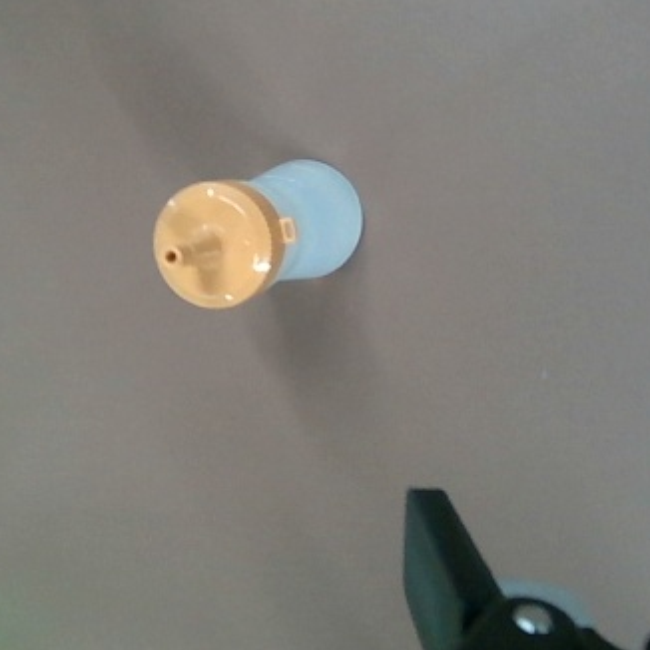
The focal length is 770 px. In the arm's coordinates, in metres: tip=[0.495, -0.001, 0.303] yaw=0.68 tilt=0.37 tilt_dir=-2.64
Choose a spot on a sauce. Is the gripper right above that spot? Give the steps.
Sauce: pixel (252, 236)
Going straight down, the gripper lands at: (399, 296)
Error right in the image ≈ -0.036 m
Error up in the image ≈ 0.046 m
Image right, in the arm's axes = (cos(yaw), sin(yaw)) = (cos(0.68), sin(0.68)) = (0.778, 0.629)
Image up, in the arm's axes = (-sin(yaw), cos(yaw)) = (-0.629, 0.778)
Move = error right × image right + error up × image up = -0.036 × (0.778, 0.629) + 0.046 × (-0.629, 0.778) = (-0.057, 0.013) m
New position = tip + move = (0.495, -0.001) + (-0.057, 0.013) = (0.438, 0.012) m
Length of the move = √((-0.057)² + 0.013²) = 0.058 m
Lined up (within 0.02 m)? 0.058 ≥ 0.02, so no
